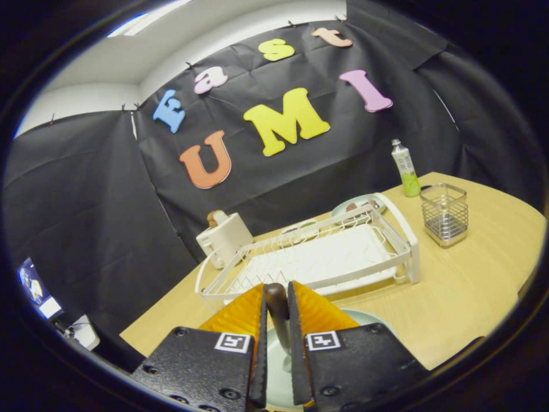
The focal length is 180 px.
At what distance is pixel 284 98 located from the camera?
30.57 inches

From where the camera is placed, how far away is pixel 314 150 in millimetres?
809

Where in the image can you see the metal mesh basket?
[444, 215]

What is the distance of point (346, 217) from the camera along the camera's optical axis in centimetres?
45.9

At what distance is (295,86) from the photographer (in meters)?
0.75

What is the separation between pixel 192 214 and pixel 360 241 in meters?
0.89

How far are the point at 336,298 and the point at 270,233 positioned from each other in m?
0.57

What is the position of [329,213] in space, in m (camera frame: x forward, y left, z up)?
(0.753, -0.229, -0.034)

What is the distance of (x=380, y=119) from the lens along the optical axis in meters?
0.68

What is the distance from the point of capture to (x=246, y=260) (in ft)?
1.83

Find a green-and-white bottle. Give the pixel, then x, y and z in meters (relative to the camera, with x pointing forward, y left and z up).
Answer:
(405, 168), at (0.464, -0.415, 0.140)

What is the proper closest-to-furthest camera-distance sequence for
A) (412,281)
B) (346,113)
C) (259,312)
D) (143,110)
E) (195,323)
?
1. (259,312)
2. (412,281)
3. (195,323)
4. (346,113)
5. (143,110)

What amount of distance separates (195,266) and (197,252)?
114mm

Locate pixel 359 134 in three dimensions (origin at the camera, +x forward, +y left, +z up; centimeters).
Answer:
(73.0, -39.5, 38.2)

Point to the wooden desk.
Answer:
[454,292]

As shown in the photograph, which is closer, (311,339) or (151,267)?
(311,339)

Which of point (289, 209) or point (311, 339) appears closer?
point (311, 339)

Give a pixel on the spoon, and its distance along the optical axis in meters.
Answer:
(275, 312), 0.109 meters

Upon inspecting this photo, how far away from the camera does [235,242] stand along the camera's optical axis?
2.015 ft

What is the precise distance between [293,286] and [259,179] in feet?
2.63

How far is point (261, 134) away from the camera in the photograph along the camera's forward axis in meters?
0.85

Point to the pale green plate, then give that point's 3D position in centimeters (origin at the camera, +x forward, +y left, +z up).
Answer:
[362, 318], at (17.8, -11.7, -17.0)

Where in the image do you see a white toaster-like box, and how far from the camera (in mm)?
(224,237), 582 mm
